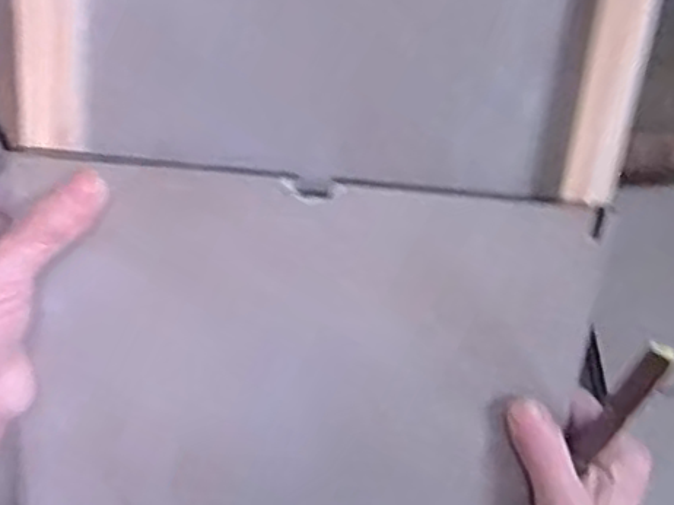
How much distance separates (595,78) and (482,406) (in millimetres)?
167

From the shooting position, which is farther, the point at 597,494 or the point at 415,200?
the point at 597,494

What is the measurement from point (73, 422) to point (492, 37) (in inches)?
10.77

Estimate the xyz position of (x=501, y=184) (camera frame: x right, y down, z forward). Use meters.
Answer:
(0.080, -0.032, 0.416)

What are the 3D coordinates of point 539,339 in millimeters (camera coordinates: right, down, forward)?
(100, 44, 416)

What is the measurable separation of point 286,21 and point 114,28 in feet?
0.251

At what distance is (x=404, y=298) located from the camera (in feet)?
1.339

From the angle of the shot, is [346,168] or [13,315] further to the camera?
[346,168]

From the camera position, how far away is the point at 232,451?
1.401ft

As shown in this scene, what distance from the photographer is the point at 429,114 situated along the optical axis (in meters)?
0.409

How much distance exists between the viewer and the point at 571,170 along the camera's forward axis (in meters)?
0.409

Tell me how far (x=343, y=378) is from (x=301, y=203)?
9.7 centimetres

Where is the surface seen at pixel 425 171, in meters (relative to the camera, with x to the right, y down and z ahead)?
(0.043, -0.039, 0.417)

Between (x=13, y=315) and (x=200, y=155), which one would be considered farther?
(x=200, y=155)

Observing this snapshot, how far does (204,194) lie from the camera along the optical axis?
379mm

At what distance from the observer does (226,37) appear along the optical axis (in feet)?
1.272

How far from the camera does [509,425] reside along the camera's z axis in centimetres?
42.5

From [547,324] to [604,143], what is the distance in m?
0.089

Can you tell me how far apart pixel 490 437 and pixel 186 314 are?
17.0cm

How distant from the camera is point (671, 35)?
1.802 meters

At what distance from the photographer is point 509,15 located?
0.395m
